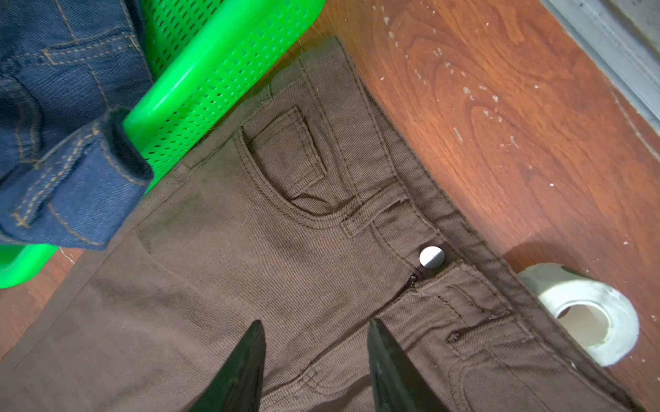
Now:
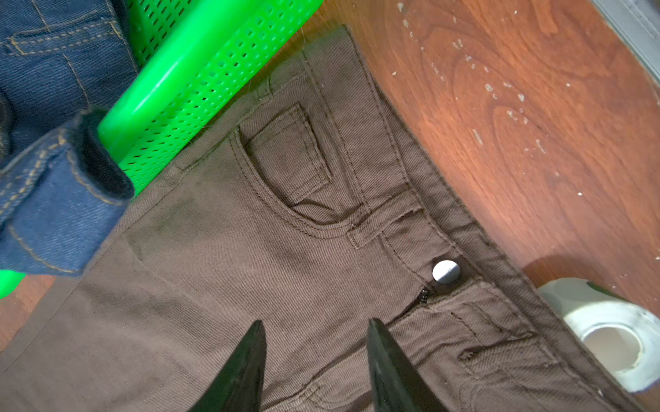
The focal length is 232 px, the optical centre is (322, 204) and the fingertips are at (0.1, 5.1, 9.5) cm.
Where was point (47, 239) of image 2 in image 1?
[81, 214]
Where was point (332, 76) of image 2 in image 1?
[325, 81]
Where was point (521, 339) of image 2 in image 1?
[500, 317]
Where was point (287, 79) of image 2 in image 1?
[286, 84]
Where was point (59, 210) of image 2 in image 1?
[92, 189]
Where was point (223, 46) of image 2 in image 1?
[230, 55]
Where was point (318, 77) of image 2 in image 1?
[314, 82]
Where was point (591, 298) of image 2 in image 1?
[563, 278]
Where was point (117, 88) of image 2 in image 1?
[133, 94]
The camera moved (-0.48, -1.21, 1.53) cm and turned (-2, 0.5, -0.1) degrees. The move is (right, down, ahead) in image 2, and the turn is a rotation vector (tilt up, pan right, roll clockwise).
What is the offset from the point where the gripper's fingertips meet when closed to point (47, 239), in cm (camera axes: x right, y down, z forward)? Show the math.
Same point in image 1: (81, 214)
Lens distortion: small
Corrected for the turn = (81, 214) rotated by (2, -0.5, 0.1) degrees = (77, 206)
Parallax in y = 206 - 239 = -33 px
Pixels from centre = 206 - 204 = 2 px
Depth = (focal length · move down - pixels from centre · move ahead) / parallax = (232 · (-1.21) - 2 · 1.53) / (-33) = (-280.72 - 3.06) / (-33) = -283.78 / (-33) = 8.6 cm
Right of the camera = (x - centre x) · depth / focal length = (47 - 322) · 8.6 / 232 = -10.2 cm
Down from the camera = (y - centre y) · depth / focal length = (239 - 204) · 8.6 / 232 = 1.3 cm
Offset = (right, down, depth) - fingertips = (-10.2, 1.3, 8.6) - (0.1, 5.1, 9.5) = (-10.3, -3.8, -0.9) cm
Would the fingertips close on that exact spot? no
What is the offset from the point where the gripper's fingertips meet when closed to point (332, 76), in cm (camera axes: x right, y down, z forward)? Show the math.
Same point in image 1: (325, 81)
Lens distortion: small
Corrected for the turn = (325, 81) rotated by (2, -0.5, 0.1) degrees = (323, 70)
Parallax in x = 323 - 332 = -9 px, too small to triangulate
Depth ≈ 16.4 cm
Right of the camera ≈ 0.7 cm
Down from the camera ≈ -8.4 cm
Offset = (right, down, depth) - fingertips = (0.7, -8.4, 16.4) - (0.1, 5.1, 9.5) = (0.6, -13.5, 6.9) cm
Would the fingertips close on that exact spot? no
